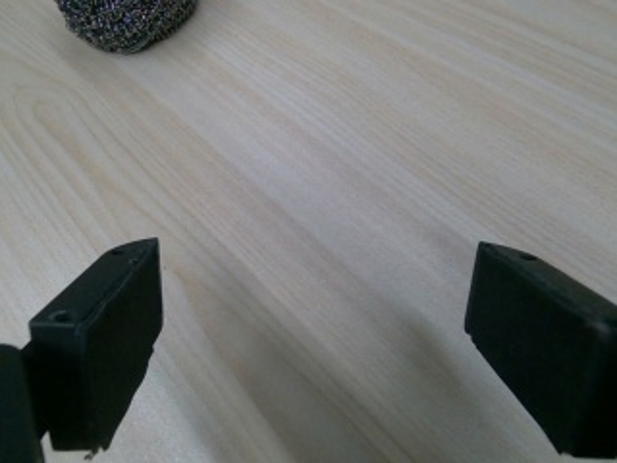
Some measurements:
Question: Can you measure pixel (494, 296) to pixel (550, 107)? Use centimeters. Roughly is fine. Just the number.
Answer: 10

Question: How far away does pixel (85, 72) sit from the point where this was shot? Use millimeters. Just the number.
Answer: 171

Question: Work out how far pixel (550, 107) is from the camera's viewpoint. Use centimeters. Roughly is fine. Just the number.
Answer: 15

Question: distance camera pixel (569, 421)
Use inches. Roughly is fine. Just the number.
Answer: 3

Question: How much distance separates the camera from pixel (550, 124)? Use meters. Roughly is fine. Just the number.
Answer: 0.15

